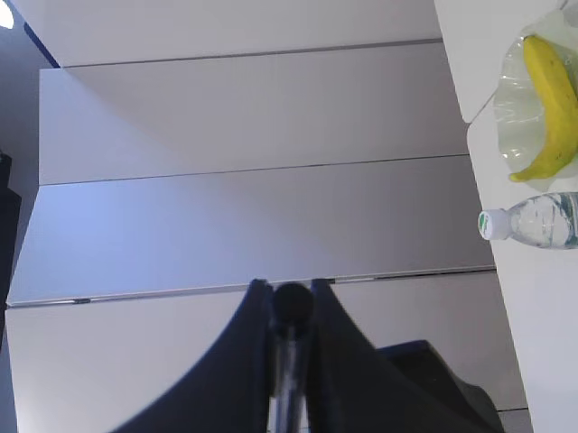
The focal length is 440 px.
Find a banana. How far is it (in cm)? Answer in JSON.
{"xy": [551, 100], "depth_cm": 56.8}
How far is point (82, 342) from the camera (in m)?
1.252
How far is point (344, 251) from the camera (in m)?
1.341
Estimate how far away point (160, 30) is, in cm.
141.8
